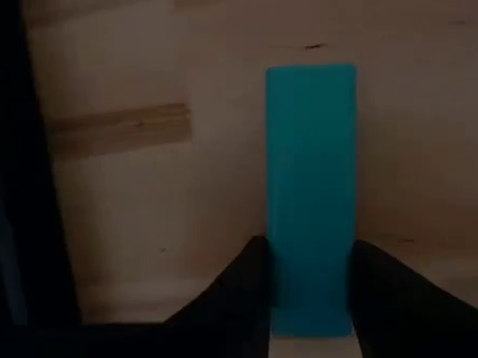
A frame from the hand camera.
Need to know how long the cyan block seen at (x=309, y=182) is before moving on. Reply in plain English. It's 2.7 inches long.
Tell me the distance from the viewpoint to the cyan block seen at (x=309, y=182). Reply in plain English. That's 3.4 inches.
Would the cyan block seen at (x=309, y=182) go between two walls 2 inches apart? Return a boolean. True
